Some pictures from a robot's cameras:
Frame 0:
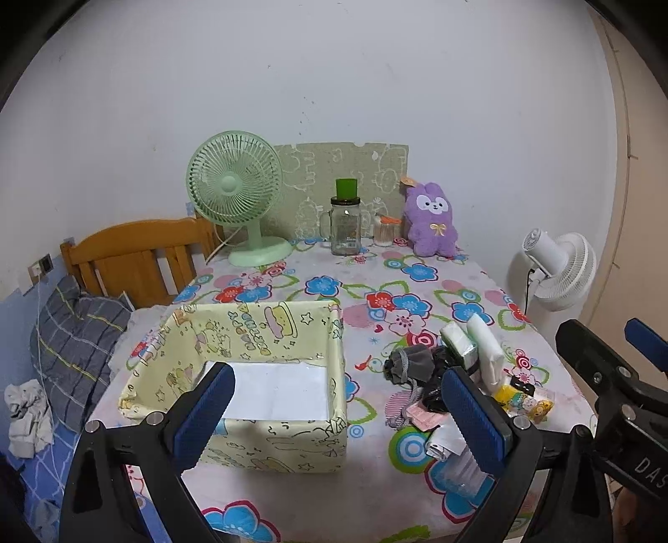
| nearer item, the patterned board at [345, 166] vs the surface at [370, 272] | the surface at [370, 272] |
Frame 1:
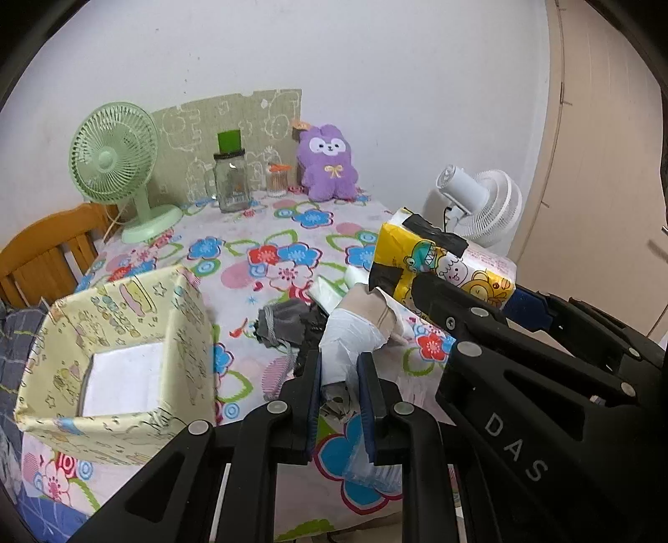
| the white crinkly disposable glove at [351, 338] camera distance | 5.0 inches |
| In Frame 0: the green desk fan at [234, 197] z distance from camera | 18.8 inches |
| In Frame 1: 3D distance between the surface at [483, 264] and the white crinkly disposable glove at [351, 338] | 2.9 inches |
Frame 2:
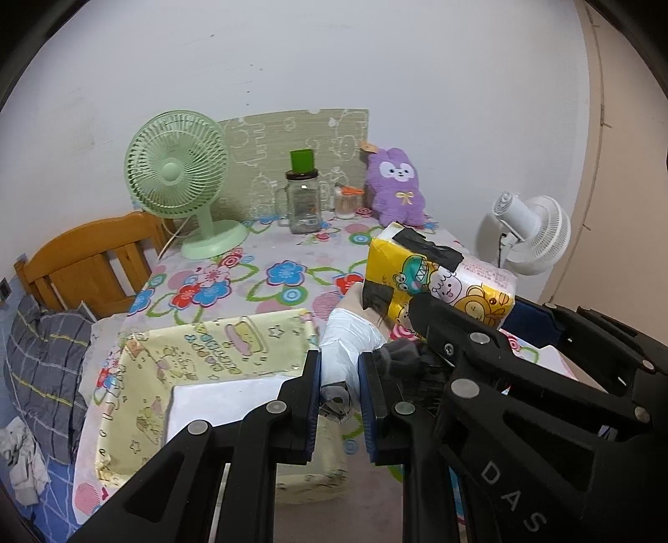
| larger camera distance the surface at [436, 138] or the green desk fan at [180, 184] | the surface at [436, 138] |
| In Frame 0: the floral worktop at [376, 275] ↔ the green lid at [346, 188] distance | 8.6 inches |
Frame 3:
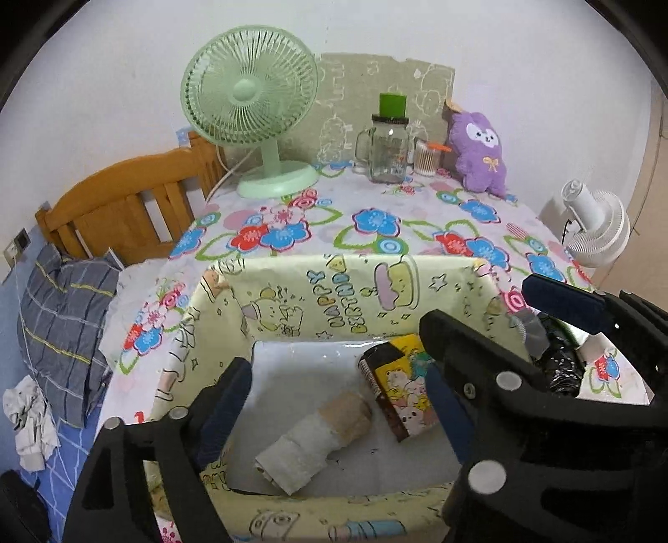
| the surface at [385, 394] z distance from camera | 6.6 inches |
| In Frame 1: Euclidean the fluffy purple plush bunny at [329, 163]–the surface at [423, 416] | 23.3 inches |
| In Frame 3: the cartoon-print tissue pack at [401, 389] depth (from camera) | 6.5 inches |
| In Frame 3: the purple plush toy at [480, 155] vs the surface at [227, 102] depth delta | 6.6 inches |
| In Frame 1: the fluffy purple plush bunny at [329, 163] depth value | 21.7 inches |
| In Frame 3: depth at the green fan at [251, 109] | 11.5 inches |
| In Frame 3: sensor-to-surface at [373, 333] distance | 8.1 inches |
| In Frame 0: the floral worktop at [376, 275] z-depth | 21.5 inches |
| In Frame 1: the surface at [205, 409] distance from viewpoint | 6.5 inches |
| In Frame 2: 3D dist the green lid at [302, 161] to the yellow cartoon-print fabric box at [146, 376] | 18.8 inches |
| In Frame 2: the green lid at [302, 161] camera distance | 19.2 inches |
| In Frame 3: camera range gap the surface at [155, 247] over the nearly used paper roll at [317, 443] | 20.7 inches |
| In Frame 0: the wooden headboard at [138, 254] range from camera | 28.8 inches |
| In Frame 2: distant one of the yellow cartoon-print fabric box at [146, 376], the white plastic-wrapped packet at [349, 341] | the yellow cartoon-print fabric box |
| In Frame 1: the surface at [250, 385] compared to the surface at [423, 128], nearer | the surface at [250, 385] |
